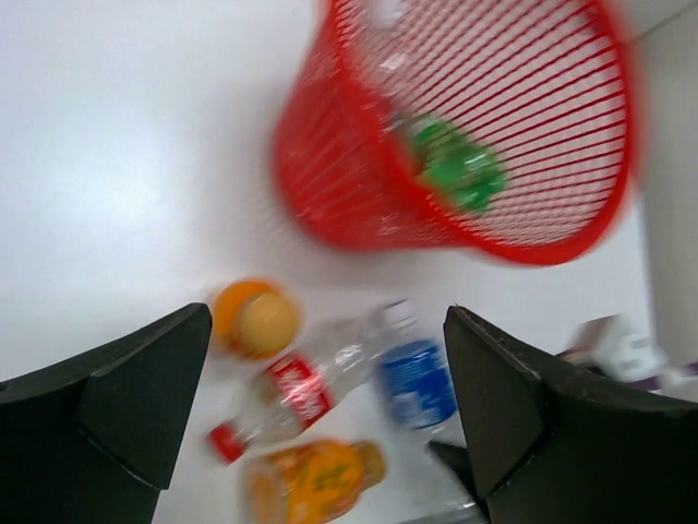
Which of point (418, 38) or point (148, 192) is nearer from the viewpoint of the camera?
point (148, 192)

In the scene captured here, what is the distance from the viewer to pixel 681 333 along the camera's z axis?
0.648m

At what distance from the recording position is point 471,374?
0.119m

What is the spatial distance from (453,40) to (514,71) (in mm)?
62

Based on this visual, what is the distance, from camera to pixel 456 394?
0.442ft

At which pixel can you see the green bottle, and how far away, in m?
(458, 166), 0.359 m

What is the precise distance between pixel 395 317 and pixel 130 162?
0.286 metres

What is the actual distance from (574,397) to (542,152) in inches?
13.91

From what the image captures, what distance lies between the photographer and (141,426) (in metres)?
0.100

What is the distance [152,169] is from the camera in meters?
0.361

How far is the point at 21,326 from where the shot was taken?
1.013 feet

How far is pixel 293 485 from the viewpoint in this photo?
0.314 m

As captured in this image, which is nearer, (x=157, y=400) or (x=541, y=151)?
(x=157, y=400)

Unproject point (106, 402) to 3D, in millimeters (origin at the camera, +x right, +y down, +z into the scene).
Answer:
(-47, 27, 85)

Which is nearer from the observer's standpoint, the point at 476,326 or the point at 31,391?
the point at 31,391

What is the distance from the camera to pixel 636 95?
323 mm

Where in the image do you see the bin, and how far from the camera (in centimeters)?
(469, 131), 40.9 centimeters

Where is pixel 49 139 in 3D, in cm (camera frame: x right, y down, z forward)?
(-22.7, -9.9, 33.0)

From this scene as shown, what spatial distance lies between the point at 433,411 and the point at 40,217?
1.194 feet
